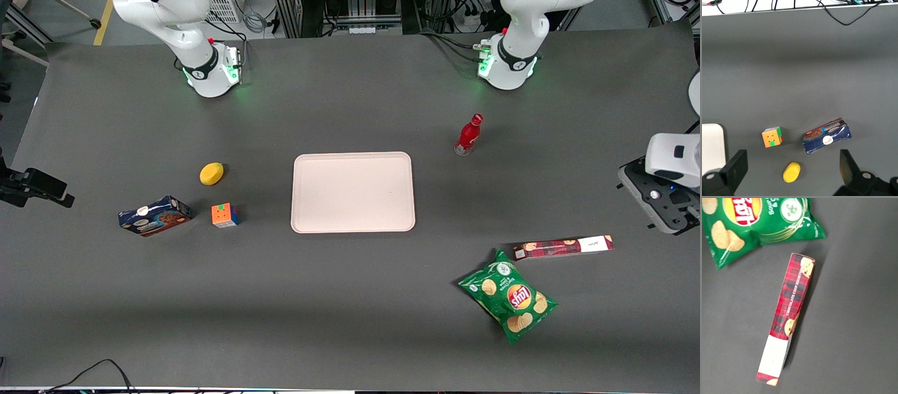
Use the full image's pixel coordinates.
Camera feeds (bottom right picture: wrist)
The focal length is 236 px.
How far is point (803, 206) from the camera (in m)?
0.39
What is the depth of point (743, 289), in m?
0.48
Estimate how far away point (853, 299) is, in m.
0.48
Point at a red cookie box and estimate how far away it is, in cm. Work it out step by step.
Location: (786, 319)
Edge pixels: (767, 383), (804, 255)
Apparent size = sqrt((804 - 767)**2 + (383 - 255)**2) = 133 px
Real size ~ 23.6 cm
Depth = focal length * real size / apparent size = 236 * 23.6 / 133 = 41.9 cm
